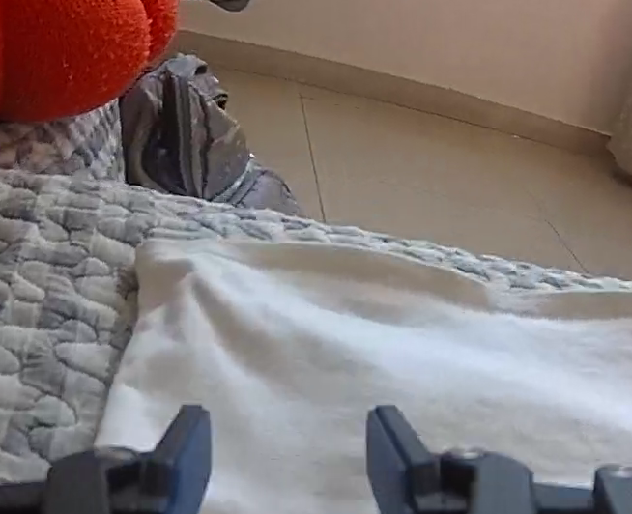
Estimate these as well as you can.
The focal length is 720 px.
i need the depth for the white folded garment at column 441, row 373
Measure in cm. Leave out the unit.
27.1
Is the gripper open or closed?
The gripper is open, with a clear gap between its two fingers.
Looking at this photo, would you say the grey bag at column 189, row 141 is nearer to the camera than the spot at column 322, row 289? True or false?
False
What's the range from the camera to the spot at column 358, row 116? Measure in cm. Leave out the unit.
208.8
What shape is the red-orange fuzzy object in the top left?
Rounded and bulging
Which is closer to the camera if you compare the spot at column 627, row 63 and the spot at column 373, row 343?
spot at column 373, row 343
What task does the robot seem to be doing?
Folding or handling fabric
